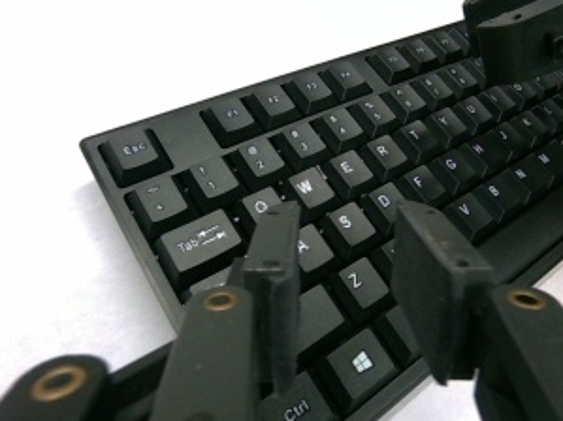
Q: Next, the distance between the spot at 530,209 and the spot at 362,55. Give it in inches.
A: 4 inches
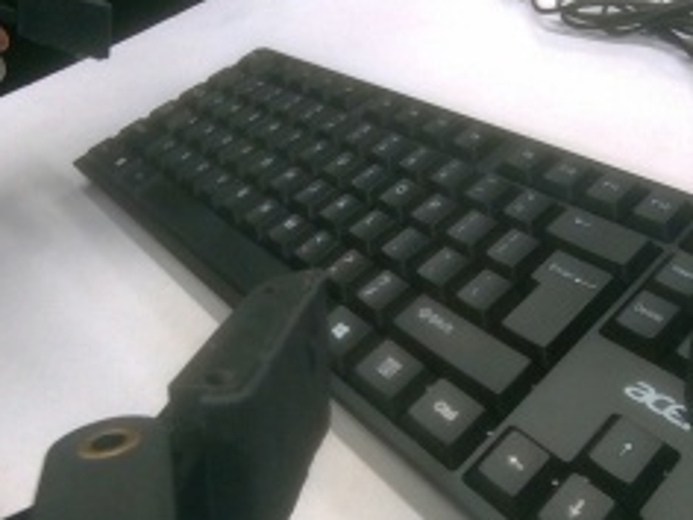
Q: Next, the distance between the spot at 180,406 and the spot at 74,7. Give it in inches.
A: 11 inches
